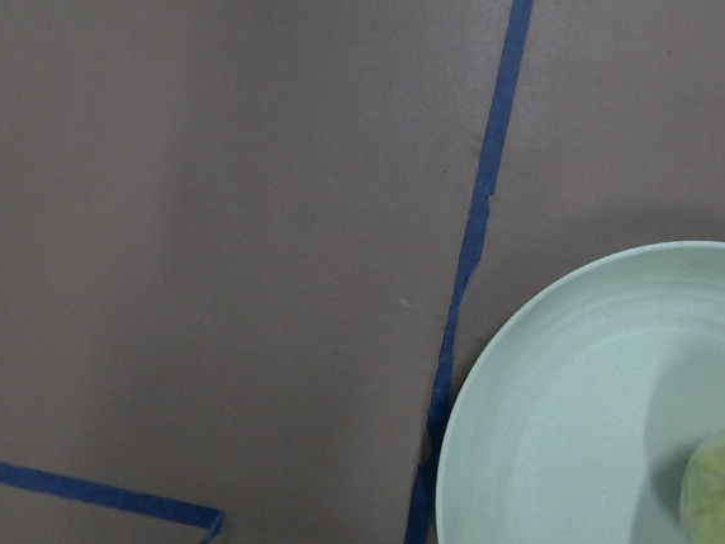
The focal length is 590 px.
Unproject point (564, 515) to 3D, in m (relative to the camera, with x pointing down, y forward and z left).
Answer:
(0.112, 0.269, -0.093)

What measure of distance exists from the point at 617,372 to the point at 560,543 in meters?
0.082

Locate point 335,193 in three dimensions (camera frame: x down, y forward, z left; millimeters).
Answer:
(-39, 288, 13)

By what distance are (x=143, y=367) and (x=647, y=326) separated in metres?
0.239

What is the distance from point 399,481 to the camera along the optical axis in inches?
10.92

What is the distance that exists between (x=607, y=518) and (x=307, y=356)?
157 millimetres

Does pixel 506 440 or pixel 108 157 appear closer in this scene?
pixel 506 440

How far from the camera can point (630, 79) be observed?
291mm

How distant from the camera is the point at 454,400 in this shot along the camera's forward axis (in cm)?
28.0

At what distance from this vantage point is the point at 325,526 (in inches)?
10.88

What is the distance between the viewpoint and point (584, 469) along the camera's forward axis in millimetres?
270

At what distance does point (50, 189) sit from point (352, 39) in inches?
6.60

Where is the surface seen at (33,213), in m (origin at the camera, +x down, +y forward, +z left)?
(-0.029, 0.288, 0.162)

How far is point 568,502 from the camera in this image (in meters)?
0.269

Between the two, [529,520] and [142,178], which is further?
[142,178]

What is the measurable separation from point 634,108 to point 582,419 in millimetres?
153

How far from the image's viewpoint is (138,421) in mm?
281

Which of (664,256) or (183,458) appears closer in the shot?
(664,256)

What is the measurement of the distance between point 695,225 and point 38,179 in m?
0.323

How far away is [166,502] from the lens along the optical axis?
0.911ft

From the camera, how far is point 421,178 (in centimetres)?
28.8
